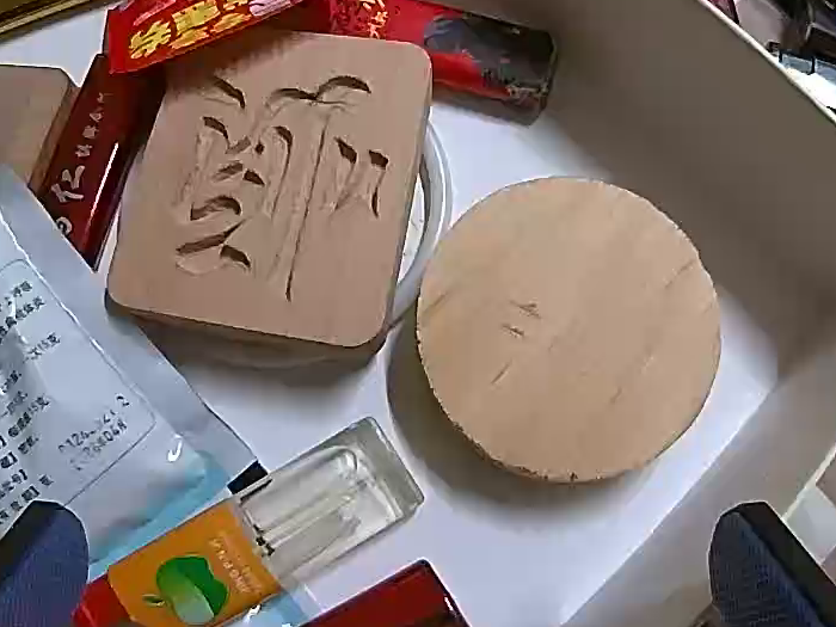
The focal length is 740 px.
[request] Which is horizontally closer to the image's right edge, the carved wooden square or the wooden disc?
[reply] The wooden disc.
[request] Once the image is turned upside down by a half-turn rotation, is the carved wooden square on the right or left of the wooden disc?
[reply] Right.
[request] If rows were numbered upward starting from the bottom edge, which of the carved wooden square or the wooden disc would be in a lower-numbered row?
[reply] The wooden disc.
